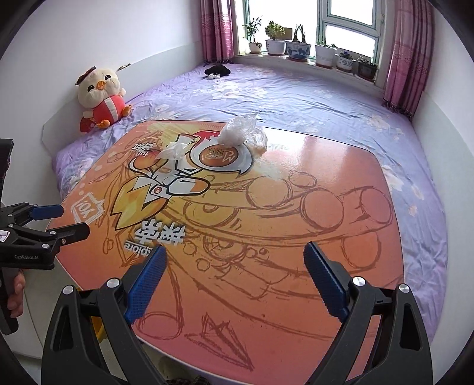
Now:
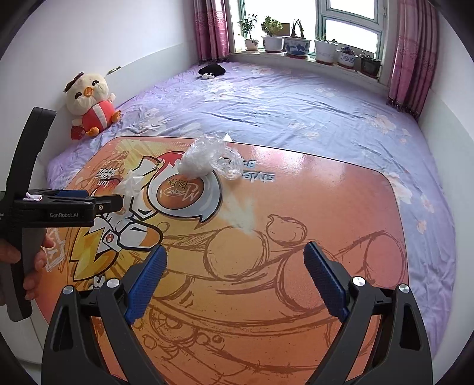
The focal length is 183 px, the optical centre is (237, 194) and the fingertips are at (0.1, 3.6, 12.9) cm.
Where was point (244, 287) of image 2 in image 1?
[278, 212]
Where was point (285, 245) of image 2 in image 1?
[303, 188]
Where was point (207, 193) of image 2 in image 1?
[241, 156]
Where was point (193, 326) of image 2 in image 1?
[243, 243]
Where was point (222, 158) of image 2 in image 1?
[252, 132]
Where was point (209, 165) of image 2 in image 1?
[243, 137]
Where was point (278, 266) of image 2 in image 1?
[300, 200]
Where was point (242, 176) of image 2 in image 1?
[266, 147]
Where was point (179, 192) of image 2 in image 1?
[218, 156]
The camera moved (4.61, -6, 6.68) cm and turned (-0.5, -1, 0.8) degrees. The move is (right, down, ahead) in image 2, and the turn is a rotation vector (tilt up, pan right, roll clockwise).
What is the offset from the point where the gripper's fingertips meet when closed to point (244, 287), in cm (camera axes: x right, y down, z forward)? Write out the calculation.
Same point in image 1: (278, 212)
Lens distortion: too large to triangulate
Depth by eye ~ 14.0 cm
Right of the camera ~ 0.6 cm
Down from the camera ~ 7.8 cm
From the fingertips = (right, down, depth) - fingertips = (0.6, 7.8, 14.0) - (0.1, 3.6, 12.9) = (0.5, 4.2, 1.1) cm
Between the fingers? no
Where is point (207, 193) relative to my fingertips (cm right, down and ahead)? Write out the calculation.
Same point in image 1: (241, 156)
Lens distortion: small
Without the rotation = (241, 156) rotated by (0.5, 1, -0.8) degrees = (244, 154)
Disparity in y = 154 - 193 = -39 px
Pixels from centre = 154 - 194 = -40 px
Depth = (focal length * move down - pixels from centre * move ahead) / disparity = (183 * (-6) - (-40) * 6.68) / (-39) = (-1098 - (-267.2)) / (-39) = -830.8 / (-39) = 21.3 cm
Right of the camera = (x - centre x) * depth / focal length = (207 - 237) * 21.3 / 183 = -3.5 cm
Down from the camera = (y - centre y) * depth / focal length = (193 - 194) * 21.3 / 183 = -0.1 cm
From the fingertips = (right, down, depth) - fingertips = (-3.5, -0.1, 21.3) - (0.1, 3.6, 12.9) = (-3.6, -3.7, 8.4) cm
Between the fingers? no
